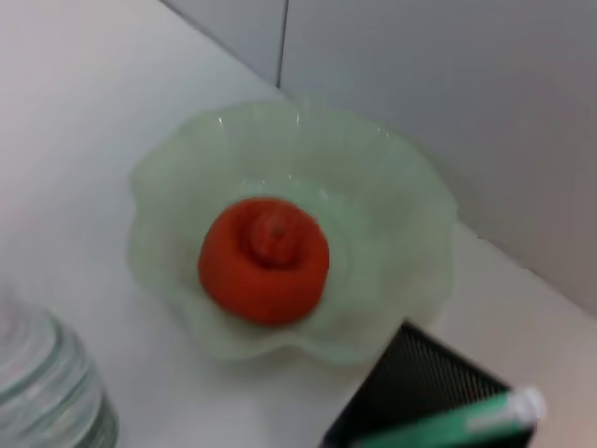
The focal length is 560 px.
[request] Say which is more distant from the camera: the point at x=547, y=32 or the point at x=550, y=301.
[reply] the point at x=550, y=301
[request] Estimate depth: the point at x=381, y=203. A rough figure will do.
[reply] roughly 0.43 meters
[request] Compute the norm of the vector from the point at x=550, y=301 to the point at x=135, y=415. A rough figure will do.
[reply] roughly 0.30 meters
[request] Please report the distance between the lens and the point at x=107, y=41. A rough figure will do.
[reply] roughly 0.53 meters
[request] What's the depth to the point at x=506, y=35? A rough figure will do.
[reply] roughly 0.34 meters
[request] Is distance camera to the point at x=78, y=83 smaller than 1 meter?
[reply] yes
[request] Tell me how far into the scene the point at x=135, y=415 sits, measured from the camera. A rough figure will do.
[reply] roughly 0.33 meters
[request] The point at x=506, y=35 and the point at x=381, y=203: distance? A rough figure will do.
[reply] roughly 0.14 meters
